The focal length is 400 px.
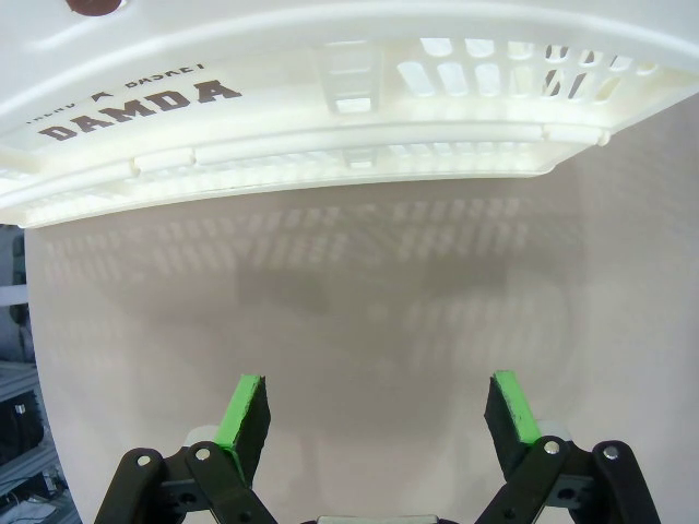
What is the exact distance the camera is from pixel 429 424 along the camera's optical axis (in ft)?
0.74

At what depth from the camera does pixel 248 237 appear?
8.98 inches

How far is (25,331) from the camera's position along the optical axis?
1.18 meters

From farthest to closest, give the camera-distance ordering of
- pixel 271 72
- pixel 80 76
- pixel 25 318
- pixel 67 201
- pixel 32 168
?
pixel 25 318 → pixel 67 201 → pixel 32 168 → pixel 271 72 → pixel 80 76

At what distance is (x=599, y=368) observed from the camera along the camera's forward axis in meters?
0.22

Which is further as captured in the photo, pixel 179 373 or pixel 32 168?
pixel 179 373

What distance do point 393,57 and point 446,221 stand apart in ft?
0.47

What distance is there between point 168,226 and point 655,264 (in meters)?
0.32

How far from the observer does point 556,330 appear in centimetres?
21.8

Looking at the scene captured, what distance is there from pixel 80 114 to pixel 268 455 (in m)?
0.22

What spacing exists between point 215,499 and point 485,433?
0.635 ft

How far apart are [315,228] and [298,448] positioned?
13.6cm

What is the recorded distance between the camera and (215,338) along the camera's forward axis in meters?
0.23

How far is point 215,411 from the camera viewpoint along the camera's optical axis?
0.761ft

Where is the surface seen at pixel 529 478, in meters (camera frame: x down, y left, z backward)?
(0.048, -0.041, -0.075)

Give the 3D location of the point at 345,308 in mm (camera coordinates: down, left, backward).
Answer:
(23, 2, -226)

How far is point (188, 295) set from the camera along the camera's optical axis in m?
0.23

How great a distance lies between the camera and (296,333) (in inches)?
8.97

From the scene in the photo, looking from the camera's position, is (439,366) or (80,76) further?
(439,366)

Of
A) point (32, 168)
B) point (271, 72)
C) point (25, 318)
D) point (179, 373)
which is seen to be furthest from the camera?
point (25, 318)

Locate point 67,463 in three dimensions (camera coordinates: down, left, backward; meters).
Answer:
(0.163, 0.236, -0.242)

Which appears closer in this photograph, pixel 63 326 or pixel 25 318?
pixel 63 326

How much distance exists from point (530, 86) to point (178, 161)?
0.12 meters
